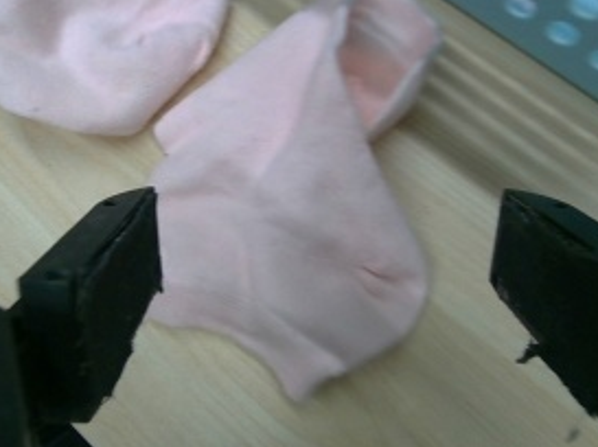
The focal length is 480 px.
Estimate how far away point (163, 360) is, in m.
0.16
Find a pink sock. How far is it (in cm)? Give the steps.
Pixel: (296, 268)
Edges: (282, 384), (298, 14)
Apparent size = sqrt((298 - 282)**2 + (384 - 14)**2) = 370 px
Real size ~ 12.3 cm
Distance from the camera = focal length * real size / apparent size = 480 * 12.3 / 370 = 16.0 cm
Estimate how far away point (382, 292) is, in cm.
15.6
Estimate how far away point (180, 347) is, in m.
0.16
